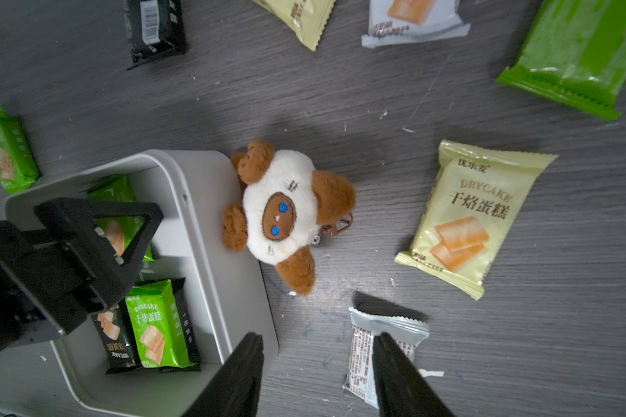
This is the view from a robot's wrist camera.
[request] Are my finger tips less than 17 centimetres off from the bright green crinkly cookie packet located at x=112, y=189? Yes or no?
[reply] no
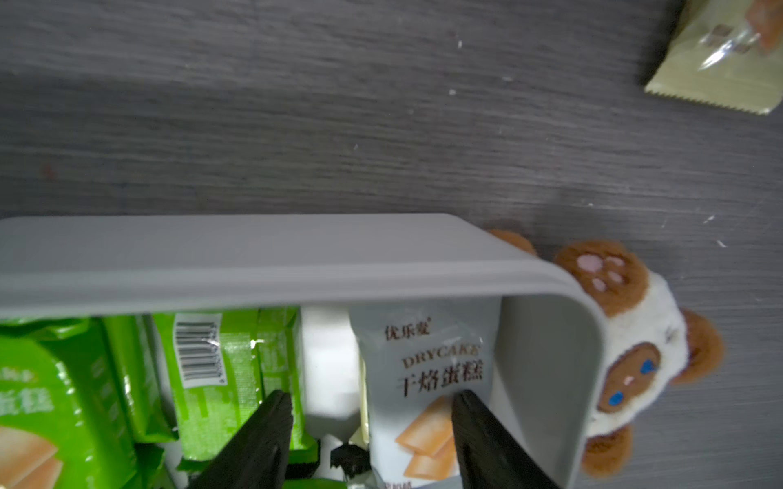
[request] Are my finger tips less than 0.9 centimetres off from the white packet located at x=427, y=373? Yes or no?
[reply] no
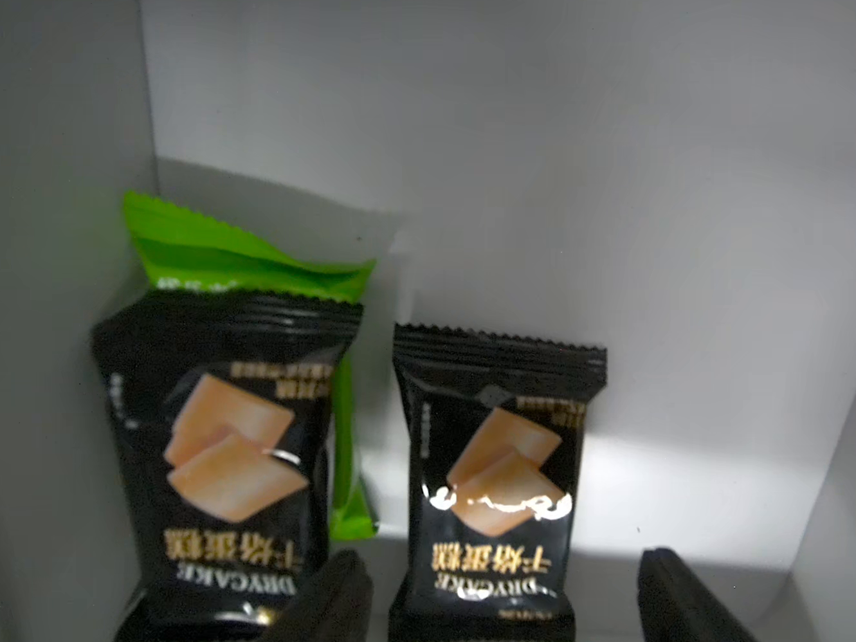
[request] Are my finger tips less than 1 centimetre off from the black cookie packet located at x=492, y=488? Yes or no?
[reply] no
